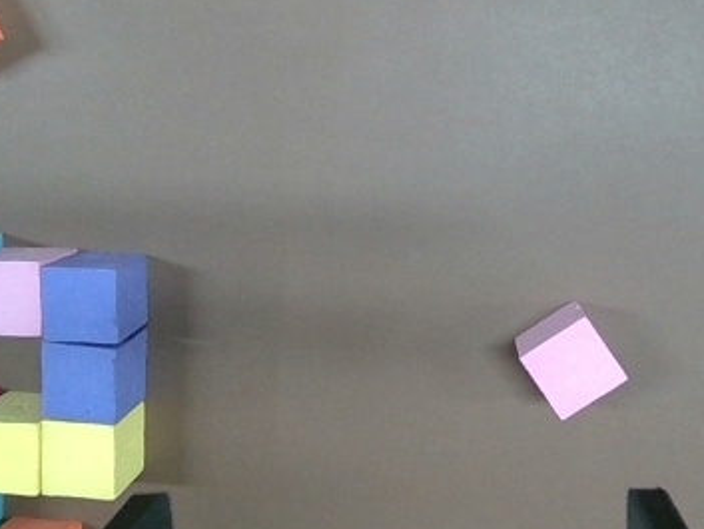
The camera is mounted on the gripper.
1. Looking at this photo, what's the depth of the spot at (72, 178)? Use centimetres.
Roughly 66.6 cm.
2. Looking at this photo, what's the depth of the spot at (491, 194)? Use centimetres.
Roughly 61.5 cm.
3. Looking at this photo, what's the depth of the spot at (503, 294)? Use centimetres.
Roughly 62.8 cm.
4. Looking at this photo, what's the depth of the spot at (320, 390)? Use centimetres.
Roughly 66.7 cm.
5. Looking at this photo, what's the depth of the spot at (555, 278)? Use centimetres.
Roughly 61.9 cm.
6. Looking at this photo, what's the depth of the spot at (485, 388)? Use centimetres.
Roughly 64.5 cm.
